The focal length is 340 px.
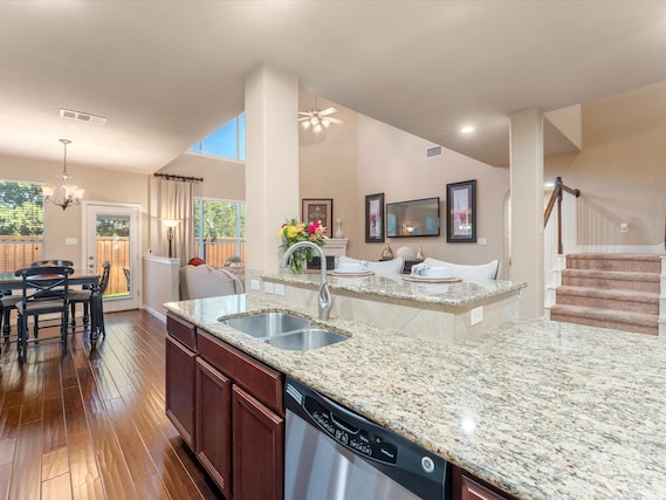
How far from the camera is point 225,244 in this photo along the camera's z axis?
24.3 ft

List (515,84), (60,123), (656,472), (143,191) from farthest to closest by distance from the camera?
(143,191)
(60,123)
(515,84)
(656,472)

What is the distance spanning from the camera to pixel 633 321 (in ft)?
11.2

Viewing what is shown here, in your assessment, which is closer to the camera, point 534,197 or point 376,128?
point 534,197

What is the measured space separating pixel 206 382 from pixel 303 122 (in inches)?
196

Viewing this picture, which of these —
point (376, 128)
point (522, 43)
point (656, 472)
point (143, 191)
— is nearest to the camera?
point (656, 472)

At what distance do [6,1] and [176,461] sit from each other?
111 inches

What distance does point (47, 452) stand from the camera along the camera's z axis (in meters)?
2.06

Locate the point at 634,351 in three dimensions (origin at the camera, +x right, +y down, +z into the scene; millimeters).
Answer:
(1139, 383, 1262)

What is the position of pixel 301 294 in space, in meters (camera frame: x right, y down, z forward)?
(-0.20, 0.28, 2.17)

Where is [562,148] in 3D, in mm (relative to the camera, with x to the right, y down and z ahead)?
(3410, -1515, 4989)

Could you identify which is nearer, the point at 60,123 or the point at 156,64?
the point at 156,64

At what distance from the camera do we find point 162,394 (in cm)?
284

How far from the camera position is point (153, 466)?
1.95 meters

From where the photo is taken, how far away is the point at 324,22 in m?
2.15

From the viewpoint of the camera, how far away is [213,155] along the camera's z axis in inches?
275

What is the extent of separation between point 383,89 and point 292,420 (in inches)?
112

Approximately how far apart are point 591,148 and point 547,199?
98 cm

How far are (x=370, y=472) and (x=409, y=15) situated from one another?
7.83 ft

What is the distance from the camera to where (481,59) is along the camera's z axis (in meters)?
2.57

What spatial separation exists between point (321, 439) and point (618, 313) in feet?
13.1

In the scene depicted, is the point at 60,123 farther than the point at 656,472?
Yes

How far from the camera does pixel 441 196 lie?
6.77 meters
